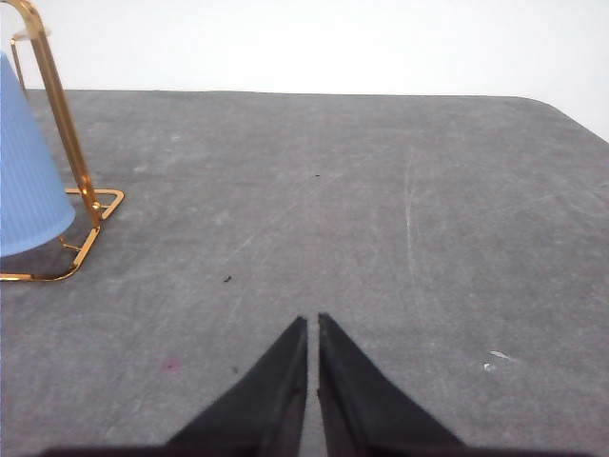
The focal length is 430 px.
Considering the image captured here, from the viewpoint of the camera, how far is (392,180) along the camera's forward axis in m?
0.448

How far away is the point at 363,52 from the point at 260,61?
15.6 centimetres

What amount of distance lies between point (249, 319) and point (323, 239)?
0.104m

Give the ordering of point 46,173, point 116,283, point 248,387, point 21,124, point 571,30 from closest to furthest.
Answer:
point 248,387 → point 21,124 → point 46,173 → point 116,283 → point 571,30

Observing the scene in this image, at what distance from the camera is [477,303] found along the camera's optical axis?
0.298 meters

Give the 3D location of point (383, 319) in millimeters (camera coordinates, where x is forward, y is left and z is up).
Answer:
(283, -46, -60)

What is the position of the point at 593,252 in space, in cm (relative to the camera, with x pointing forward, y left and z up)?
(35.0, -22.7, -2.1)

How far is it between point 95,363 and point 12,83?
6.49 inches

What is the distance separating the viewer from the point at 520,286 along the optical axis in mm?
313

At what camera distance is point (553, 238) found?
14.40 inches

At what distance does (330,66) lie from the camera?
0.657 metres

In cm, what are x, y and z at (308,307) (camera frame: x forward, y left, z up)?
(29.0, 0.3, -5.4)

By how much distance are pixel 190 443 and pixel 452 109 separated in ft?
2.166

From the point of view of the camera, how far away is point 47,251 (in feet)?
1.086

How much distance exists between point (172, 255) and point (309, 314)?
122mm

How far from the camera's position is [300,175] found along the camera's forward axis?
45.1cm

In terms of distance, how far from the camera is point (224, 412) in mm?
75

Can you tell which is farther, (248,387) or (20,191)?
(20,191)

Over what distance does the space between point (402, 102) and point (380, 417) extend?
0.650m

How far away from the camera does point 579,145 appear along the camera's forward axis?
54.0cm

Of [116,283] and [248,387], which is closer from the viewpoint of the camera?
[248,387]

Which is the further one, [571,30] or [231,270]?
[571,30]

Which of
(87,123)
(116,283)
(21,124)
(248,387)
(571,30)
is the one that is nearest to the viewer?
(248,387)
